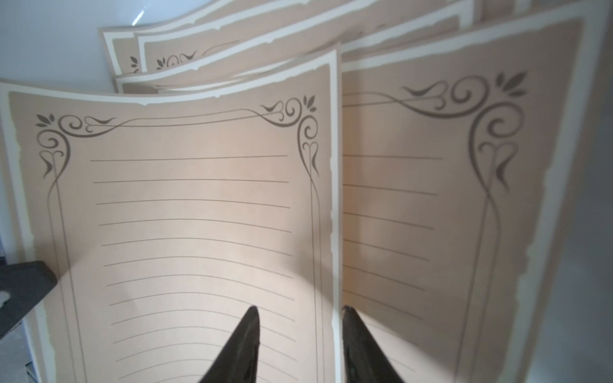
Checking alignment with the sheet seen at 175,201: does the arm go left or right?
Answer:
left
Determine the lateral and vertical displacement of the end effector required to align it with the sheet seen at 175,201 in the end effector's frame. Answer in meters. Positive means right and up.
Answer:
(-0.076, 0.025)
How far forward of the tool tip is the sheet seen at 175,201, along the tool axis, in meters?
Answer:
0.052
